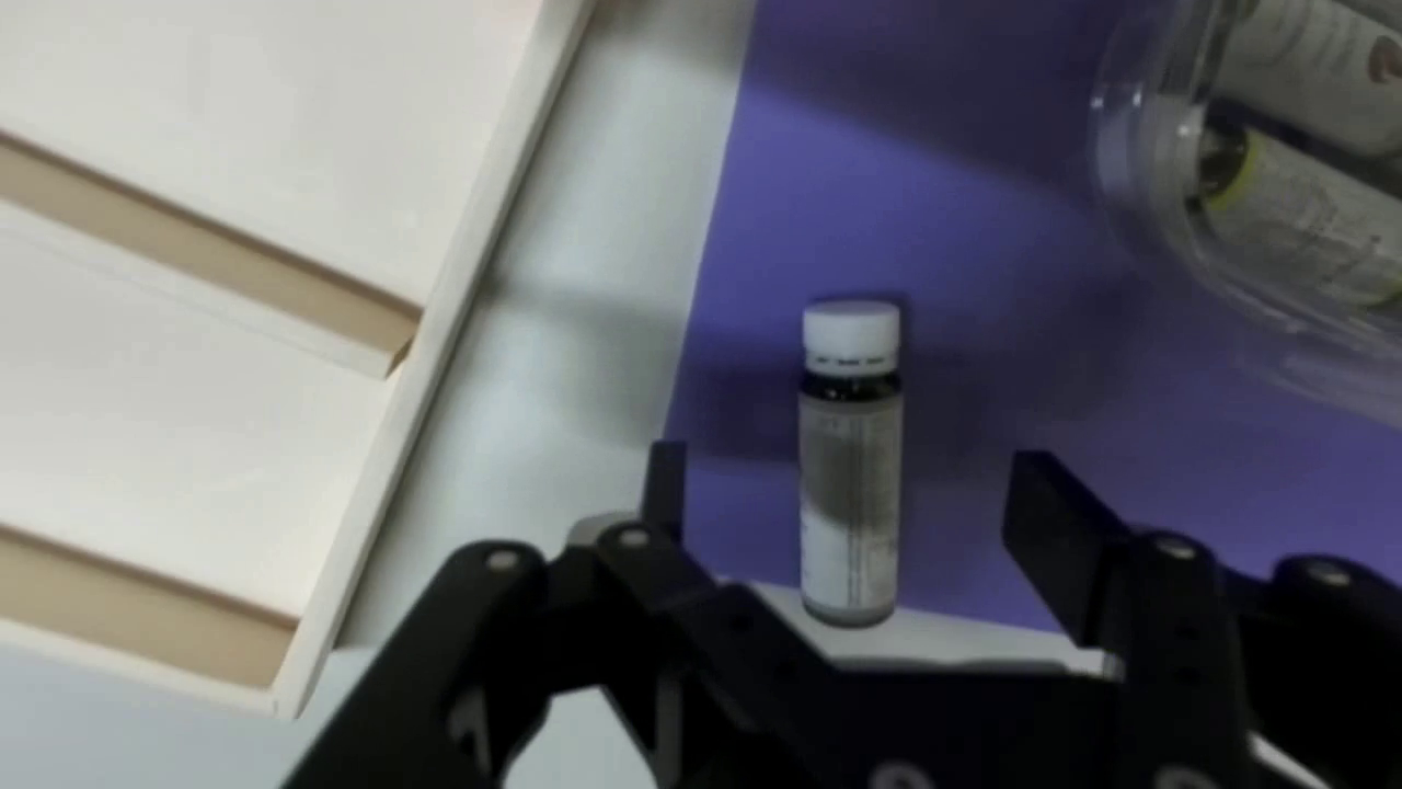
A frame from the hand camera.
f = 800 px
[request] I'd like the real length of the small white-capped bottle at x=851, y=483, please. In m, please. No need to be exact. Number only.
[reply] 0.08
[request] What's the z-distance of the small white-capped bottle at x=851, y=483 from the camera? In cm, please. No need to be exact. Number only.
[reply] 20
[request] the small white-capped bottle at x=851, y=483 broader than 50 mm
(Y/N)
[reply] N
